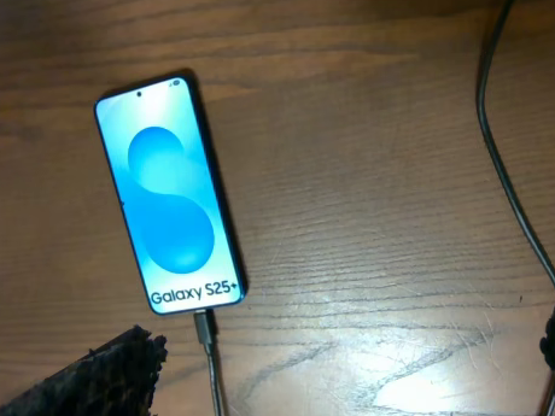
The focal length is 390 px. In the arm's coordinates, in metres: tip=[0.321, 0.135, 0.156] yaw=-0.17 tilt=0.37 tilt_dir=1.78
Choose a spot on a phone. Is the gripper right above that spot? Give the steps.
Phone: pixel (150, 113)
Where the gripper would land: (372, 239)
Gap right in the image ≈ -0.148 m
Gap up in the image ≈ 0.083 m
Image right, in the arm's axes = (cos(yaw), sin(yaw)) = (cos(-0.17), sin(-0.17)) = (0.986, -0.169)
Image up, in the arm's axes = (-sin(yaw), cos(yaw)) = (0.169, 0.986)
Move = gap right * image right + gap up * image up = -0.148 * (0.986, -0.169) + 0.083 * (0.169, 0.986) = (-0.132, 0.107) m
New position = tip + move = (0.321, 0.135) + (-0.132, 0.107) = (0.189, 0.242) m
Distance to move = sqrt((-0.132)^2 + 0.107^2) = 0.170 m
Lined up (within 0.02 m)? 0.170 >= 0.02, so no
